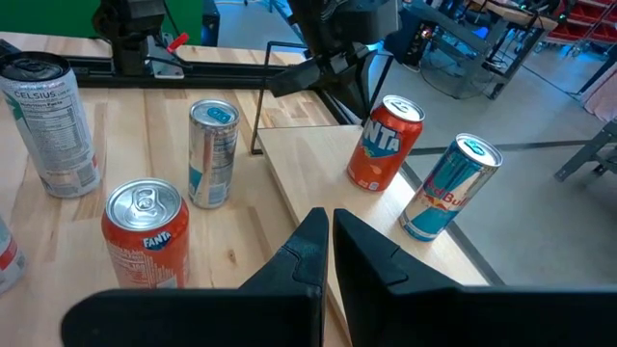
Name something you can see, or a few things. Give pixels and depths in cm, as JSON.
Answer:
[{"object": "shelf", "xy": [308, 158], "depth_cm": 46.2}, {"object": "orange Fanta can", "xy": [383, 145], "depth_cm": 39.5}]

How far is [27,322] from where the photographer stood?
27.3cm

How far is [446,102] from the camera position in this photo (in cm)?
305.6

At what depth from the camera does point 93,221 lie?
35.6 centimetres

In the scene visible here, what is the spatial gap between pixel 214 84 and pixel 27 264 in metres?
0.417

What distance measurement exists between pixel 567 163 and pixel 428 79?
1.513 metres

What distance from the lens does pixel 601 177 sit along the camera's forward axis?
106.20 inches

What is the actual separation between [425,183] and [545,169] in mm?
2878

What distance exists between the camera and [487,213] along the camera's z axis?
1963mm

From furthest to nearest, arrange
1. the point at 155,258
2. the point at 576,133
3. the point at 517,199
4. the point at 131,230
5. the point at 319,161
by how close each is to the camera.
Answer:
the point at 576,133 → the point at 517,199 → the point at 319,161 → the point at 155,258 → the point at 131,230

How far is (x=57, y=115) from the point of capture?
298 mm

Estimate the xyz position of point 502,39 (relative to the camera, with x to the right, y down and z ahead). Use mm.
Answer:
(1943, -1306, 3075)

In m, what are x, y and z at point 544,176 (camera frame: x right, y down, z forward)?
(1.899, 0.047, 2.481)

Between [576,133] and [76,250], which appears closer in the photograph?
[76,250]

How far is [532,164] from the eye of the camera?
102.14 inches

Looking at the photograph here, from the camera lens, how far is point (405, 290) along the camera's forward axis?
0.184 ft

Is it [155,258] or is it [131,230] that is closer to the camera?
[131,230]

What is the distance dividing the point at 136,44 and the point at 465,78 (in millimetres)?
3284
